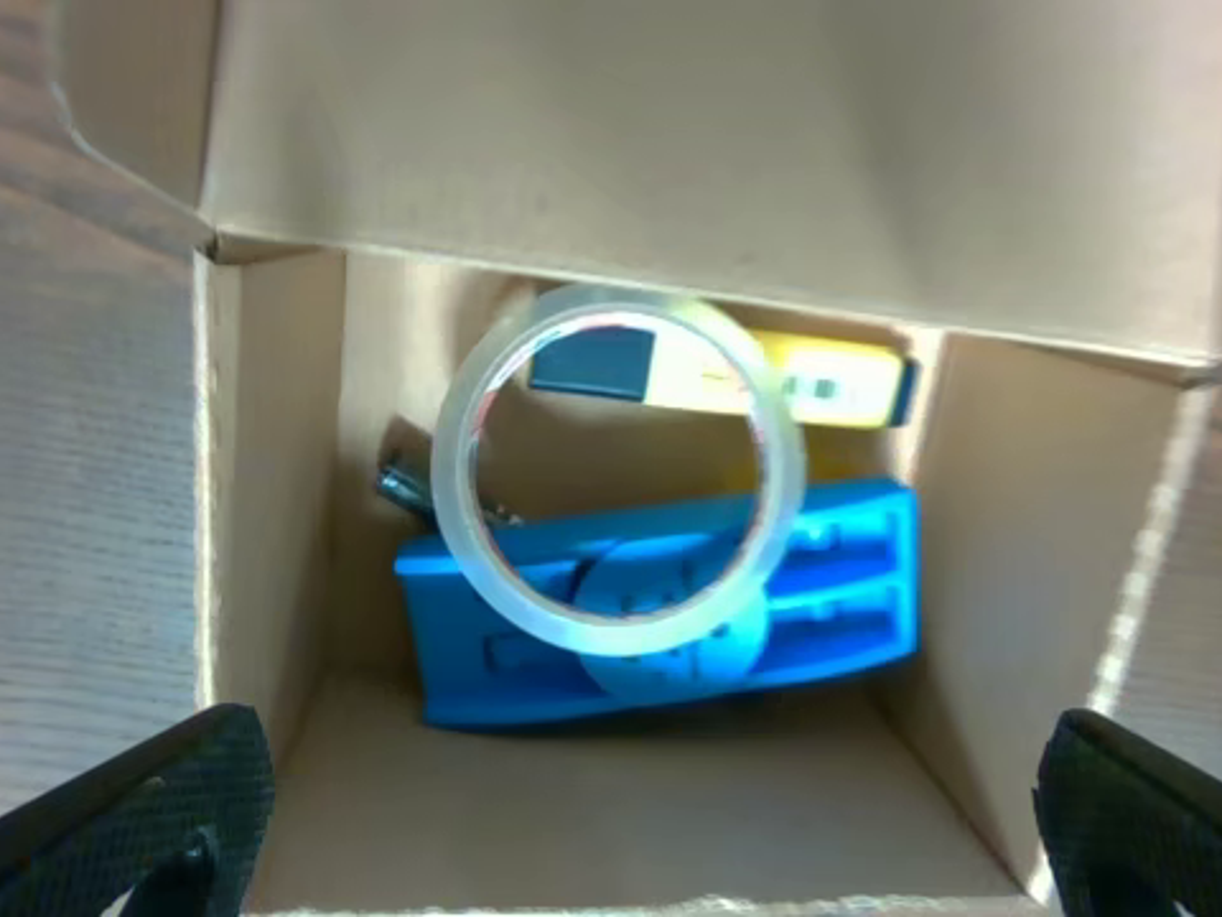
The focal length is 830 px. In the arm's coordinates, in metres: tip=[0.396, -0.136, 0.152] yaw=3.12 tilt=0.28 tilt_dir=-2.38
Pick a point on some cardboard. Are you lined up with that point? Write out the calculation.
Cardboard: pixel (943, 179)
Spot straight below the gripper: (538, 433)
Error right in the picture ≈ 0.065 m
Error up in the picture ≈ 0.068 m
Picture right, in the arm's axes = (cos(yaw), sin(yaw)) = (cos(3.12), sin(3.12)) = (-1.000, 0.022)
Picture up, in the arm's axes = (-sin(yaw), cos(yaw)) = (-0.022, -1.000)
Move = error right · picture right + error up · picture up = 0.065 · (-1.000, 0.022) + 0.068 · (-0.022, -1.000) = (-0.066, -0.067) m
Goal = tip + move = (0.396, -0.136) + (-0.066, -0.067) = (0.330, -0.203) m
Length of the move = √((-0.066)² + (-0.067)²) = 0.094 m
Lined up (within 0.02 m)? 0.094 ≥ 0.02, so no
